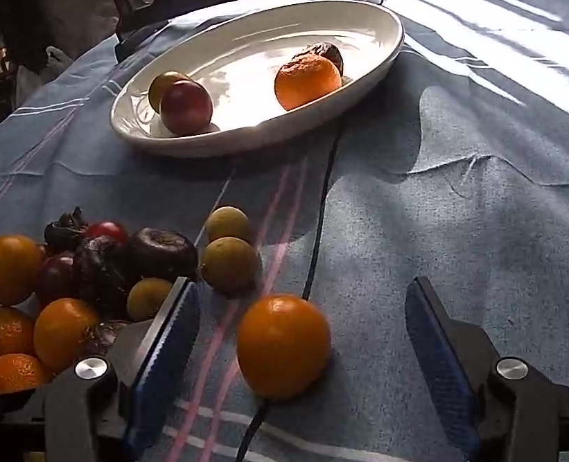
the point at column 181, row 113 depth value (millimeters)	302
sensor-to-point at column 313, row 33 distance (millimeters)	394
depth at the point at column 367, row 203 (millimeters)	211
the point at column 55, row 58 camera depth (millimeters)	1223
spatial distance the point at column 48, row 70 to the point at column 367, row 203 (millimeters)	1449
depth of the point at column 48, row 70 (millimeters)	1246
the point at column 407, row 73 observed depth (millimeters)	286
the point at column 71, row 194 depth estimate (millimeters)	317
